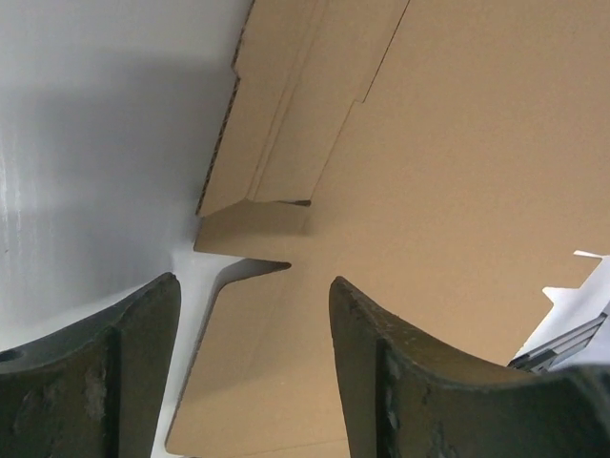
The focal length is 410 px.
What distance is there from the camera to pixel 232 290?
0.574 ft

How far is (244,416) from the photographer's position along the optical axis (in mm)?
229

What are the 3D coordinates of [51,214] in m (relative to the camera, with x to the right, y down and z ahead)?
(-0.076, -0.004, 0.117)

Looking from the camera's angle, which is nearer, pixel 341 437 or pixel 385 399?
pixel 385 399

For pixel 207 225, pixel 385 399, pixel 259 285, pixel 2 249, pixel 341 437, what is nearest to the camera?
pixel 385 399

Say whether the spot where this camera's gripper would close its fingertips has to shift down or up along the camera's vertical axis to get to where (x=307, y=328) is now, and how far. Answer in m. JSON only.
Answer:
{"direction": "down", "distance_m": 0.034}

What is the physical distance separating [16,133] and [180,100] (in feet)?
0.151

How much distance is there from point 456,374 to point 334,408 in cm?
23.9

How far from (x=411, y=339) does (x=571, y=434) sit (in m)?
0.053

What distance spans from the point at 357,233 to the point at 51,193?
0.131 meters

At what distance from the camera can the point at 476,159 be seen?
0.707 ft

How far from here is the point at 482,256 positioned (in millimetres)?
263

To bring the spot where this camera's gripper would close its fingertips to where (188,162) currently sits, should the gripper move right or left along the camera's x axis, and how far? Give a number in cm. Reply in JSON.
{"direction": "left", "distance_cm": 2.0}

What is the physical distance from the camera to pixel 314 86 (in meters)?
0.147

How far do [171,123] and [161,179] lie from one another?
0.062 feet

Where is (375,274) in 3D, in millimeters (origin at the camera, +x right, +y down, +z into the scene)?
(37, 24, 222)

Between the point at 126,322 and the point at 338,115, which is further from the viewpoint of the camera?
the point at 338,115

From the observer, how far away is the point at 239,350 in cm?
19.8

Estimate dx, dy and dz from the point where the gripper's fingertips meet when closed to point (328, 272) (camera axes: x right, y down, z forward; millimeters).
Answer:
(30, 3, 55)

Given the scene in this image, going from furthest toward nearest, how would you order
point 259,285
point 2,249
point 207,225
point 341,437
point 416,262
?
point 341,437, point 416,262, point 259,285, point 207,225, point 2,249

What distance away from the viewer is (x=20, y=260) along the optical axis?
0.387 ft

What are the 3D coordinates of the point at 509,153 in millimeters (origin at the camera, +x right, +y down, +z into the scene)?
(107, -40, 226)

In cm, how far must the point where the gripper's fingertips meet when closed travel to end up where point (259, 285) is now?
3.5

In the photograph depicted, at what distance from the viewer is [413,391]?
64 millimetres

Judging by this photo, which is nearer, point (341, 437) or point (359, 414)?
point (359, 414)

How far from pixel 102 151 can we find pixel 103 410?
7.4 centimetres

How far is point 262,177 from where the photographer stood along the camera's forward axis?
6.08 inches
